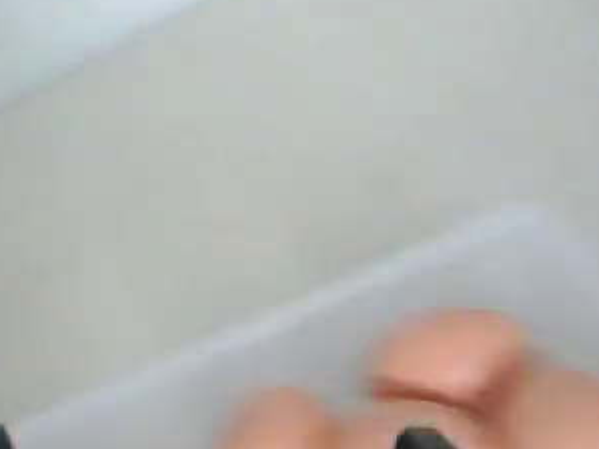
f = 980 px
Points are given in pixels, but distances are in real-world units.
line length point (x=507, y=49) to point (x=63, y=359): 306 millimeters.
closest to lens, point (x=277, y=403) or point (x=591, y=29): Point (x=277, y=403).
sensor-to-point (x=79, y=353) distance: 513 millimeters.
relative depth point (x=161, y=77) wrt point (x=101, y=269): 174 millimeters.
viewer distance to point (x=507, y=49): 582 millimeters.
point (x=63, y=359) distance to camera: 513 millimeters.
